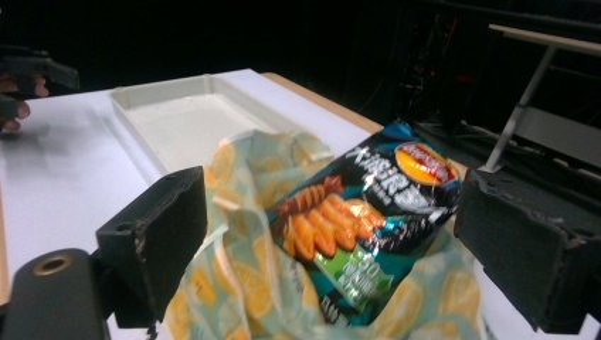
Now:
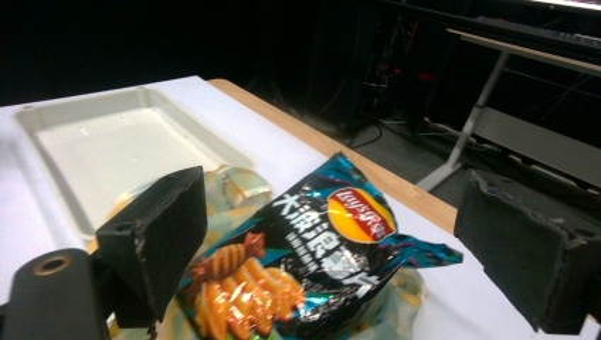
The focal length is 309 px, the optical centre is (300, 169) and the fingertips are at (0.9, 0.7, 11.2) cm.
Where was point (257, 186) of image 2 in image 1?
[321, 151]
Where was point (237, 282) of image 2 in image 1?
[320, 213]
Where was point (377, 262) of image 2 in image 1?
[443, 199]
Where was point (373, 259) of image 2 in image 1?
[439, 197]
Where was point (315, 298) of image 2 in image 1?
[392, 221]
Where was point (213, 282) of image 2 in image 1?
[298, 214]
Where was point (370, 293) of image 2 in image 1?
[441, 220]
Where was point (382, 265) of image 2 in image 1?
[447, 201]
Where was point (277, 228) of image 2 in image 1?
[353, 171]
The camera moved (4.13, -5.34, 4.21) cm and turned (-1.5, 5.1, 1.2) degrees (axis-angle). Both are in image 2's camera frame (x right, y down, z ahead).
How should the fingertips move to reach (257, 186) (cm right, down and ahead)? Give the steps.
In image 1: (321, 151)
Lens distortion: small
Corrected for the turn = (321, 151) rotated by (1.5, -5.1, -1.2) degrees = (293, 143)
Shift in y = 143 - 186 = -43 px
Pixels from centre = 143 - 169 = -26 px
Depth = (focal length * move down - pixels from centre * move ahead) / shift = (309 * (-5.34) - (-26) * 4.21) / (-43) = (-1650.06 - (-109.46)) / (-43) = -1540.6 / (-43) = 35.8 cm
Right of the camera = (x - centre x) * depth / focal length = (257 - 300) * 35.8 / 309 = -5.0 cm
Down from the camera = (y - centre y) * depth / focal length = (186 - 169) * 35.8 / 309 = 2.0 cm
Offset = (right, down, depth) - fingertips = (-5.0, 2.0, 35.8) - (0.9, 0.7, 11.2) = (-5.9, 1.3, 24.6) cm
Would the fingertips close on that exact spot? no
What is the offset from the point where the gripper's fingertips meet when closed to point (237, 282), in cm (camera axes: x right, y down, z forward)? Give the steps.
In image 1: (320, 213)
Lens distortion: small
Corrected for the turn = (320, 213) rotated by (1.5, -5.1, -1.2) degrees = (293, 205)
Shift in y = 205 - 282 = -77 px
Pixels from centre = 205 - 169 = 36 px
Depth = (focal length * move down - pixels from centre * move ahead) / shift = (309 * (-5.34) - 36 * 4.21) / (-77) = (-1650.06 - 151.56) / (-77) = -1801.62 / (-77) = 23.4 cm
Right of the camera = (x - centre x) * depth / focal length = (237 - 300) * 23.4 / 309 = -4.8 cm
Down from the camera = (y - centre y) * depth / focal length = (282 - 169) * 23.4 / 309 = 8.6 cm
Offset = (right, down, depth) - fingertips = (-4.8, 8.6, 23.4) - (0.9, 0.7, 11.2) = (-5.7, 7.9, 12.2) cm
Would the fingertips close on that exact spot? no
